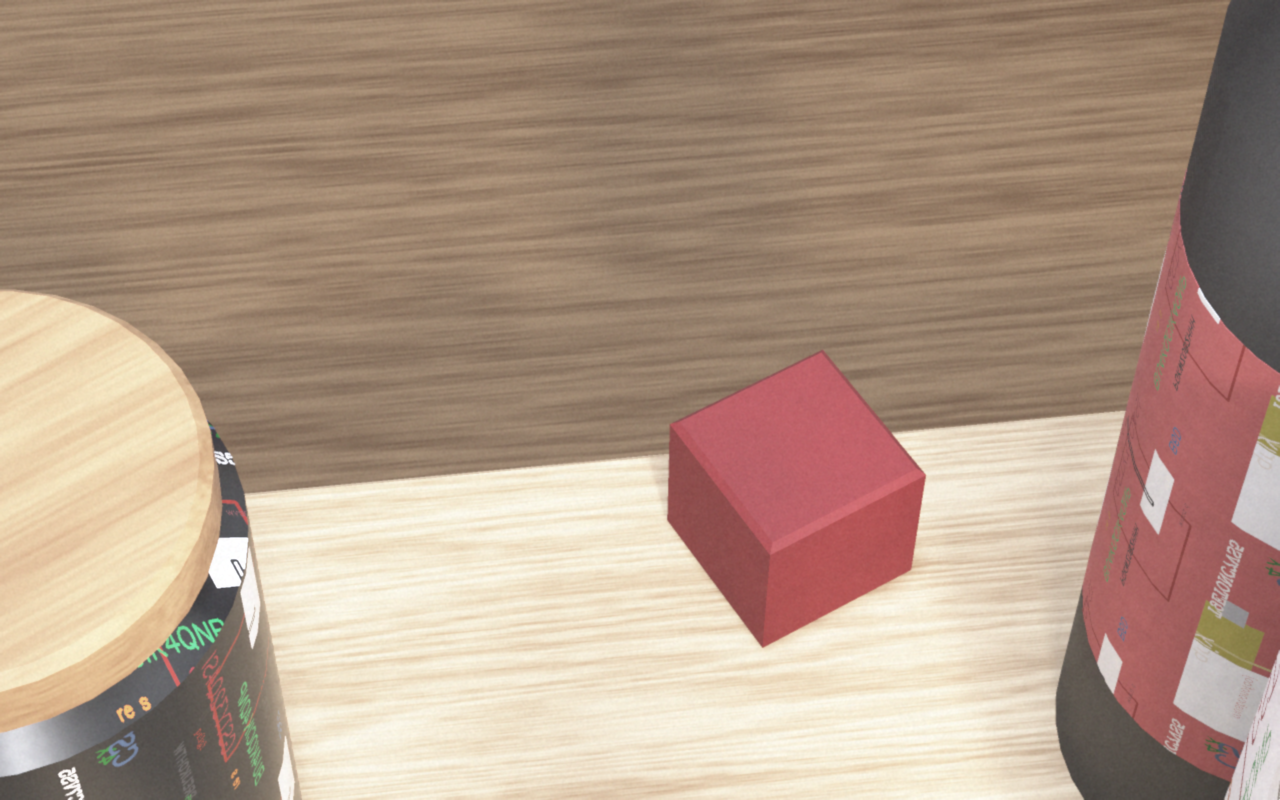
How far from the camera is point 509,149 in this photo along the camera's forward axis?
5.025 ft

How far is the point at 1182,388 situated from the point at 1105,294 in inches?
41.53

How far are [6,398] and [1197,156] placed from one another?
19.0 cm

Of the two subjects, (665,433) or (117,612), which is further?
(665,433)

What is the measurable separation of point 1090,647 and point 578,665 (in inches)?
4.18

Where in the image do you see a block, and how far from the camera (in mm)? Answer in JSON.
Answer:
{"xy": [793, 497], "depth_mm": 529}

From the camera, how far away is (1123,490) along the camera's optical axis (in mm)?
470

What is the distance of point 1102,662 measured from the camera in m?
0.499

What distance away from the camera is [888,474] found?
53.2cm

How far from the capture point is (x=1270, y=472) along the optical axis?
0.421 meters

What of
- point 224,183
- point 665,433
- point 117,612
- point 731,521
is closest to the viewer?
point 117,612

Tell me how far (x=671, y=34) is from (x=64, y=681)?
121.5 centimetres

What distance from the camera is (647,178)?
1.519 meters

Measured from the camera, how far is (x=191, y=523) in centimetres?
41.6

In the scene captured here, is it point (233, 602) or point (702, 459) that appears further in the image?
point (702, 459)

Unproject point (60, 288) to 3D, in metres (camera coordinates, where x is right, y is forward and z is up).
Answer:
(-0.314, 1.468, 0.060)

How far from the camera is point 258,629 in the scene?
451 mm

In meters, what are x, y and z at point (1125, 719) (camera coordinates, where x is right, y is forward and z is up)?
(0.089, 0.499, -0.059)
